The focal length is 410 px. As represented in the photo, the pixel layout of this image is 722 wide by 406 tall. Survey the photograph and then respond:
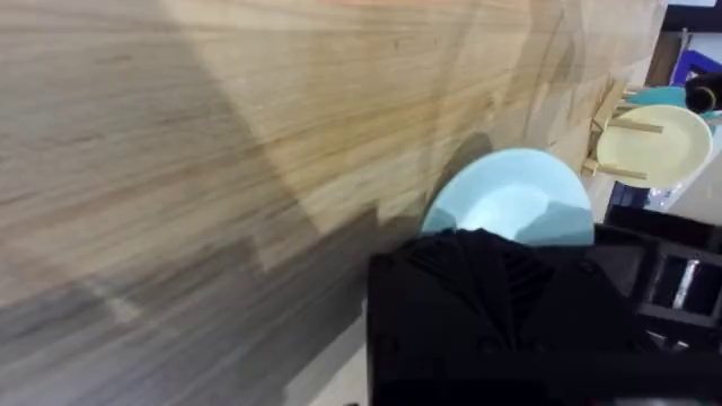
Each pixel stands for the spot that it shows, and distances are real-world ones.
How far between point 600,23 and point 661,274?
0.991 feet

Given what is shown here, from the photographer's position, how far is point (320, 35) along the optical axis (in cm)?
11.5

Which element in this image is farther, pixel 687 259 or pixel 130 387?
pixel 687 259

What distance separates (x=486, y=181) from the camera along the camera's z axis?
19.8cm

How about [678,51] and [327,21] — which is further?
[678,51]

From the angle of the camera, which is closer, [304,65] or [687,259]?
[304,65]

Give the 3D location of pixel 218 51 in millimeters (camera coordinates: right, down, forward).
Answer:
(-31, -35, 92)

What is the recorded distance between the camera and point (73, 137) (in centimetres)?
7.4

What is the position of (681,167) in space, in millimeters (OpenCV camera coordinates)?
(393, -48, 498)

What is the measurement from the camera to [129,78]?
0.259 ft

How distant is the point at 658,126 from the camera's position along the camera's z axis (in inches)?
18.92

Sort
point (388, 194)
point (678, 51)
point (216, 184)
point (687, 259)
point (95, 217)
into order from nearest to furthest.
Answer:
point (95, 217) → point (216, 184) → point (388, 194) → point (687, 259) → point (678, 51)

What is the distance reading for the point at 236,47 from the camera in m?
0.10

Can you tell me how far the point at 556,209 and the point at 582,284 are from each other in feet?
0.23

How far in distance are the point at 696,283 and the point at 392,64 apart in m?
0.18

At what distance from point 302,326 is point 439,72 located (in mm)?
116

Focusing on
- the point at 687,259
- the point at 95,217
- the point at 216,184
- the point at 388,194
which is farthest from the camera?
the point at 687,259

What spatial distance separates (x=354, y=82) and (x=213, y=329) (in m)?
0.09

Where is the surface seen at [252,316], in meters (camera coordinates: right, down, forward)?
(-0.032, 0.033, 0.124)

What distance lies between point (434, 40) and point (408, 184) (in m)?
0.06

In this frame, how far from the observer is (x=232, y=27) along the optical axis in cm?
9.3

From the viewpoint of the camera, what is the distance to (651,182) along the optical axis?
52.4 centimetres

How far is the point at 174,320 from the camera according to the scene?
0.335 ft
